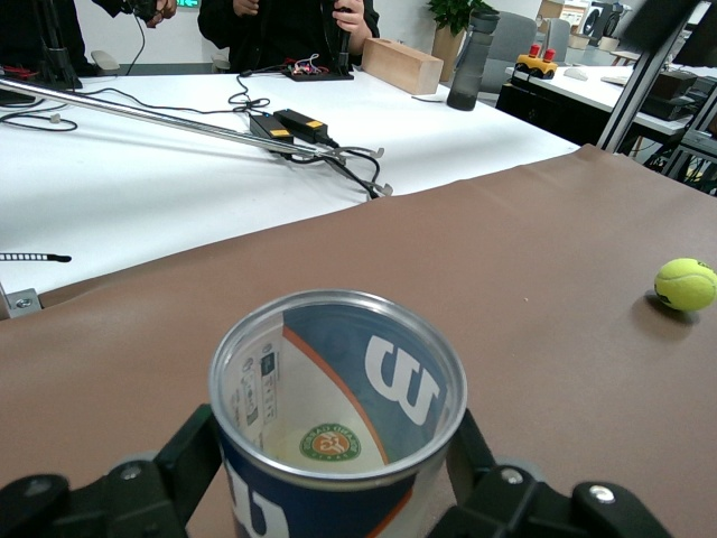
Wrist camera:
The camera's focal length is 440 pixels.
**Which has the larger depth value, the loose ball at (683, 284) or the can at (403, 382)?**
loose ball

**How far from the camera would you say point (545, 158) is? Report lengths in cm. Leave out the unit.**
95.5

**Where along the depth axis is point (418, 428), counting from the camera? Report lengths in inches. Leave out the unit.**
6.8

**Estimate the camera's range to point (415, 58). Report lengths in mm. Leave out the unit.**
1169

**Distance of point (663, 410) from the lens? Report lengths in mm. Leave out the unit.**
418

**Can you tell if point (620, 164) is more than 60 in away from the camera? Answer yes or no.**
no

